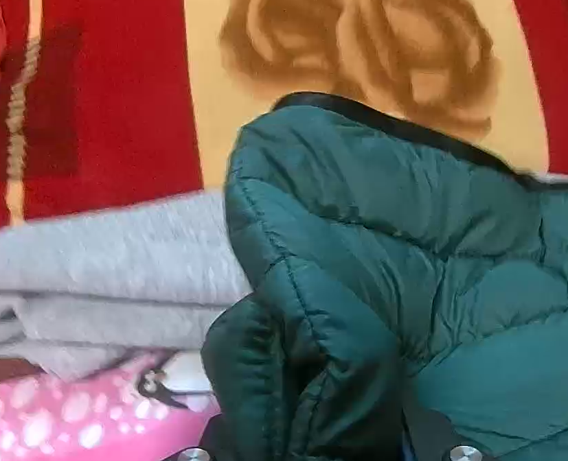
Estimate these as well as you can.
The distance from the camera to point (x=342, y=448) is 3.2 in.
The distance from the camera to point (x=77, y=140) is 10.3 in.
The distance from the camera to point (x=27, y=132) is 10.2 in.
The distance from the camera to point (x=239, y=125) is 10.8 in.
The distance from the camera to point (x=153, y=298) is 7.7 in.
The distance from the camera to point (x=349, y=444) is 3.2 in.
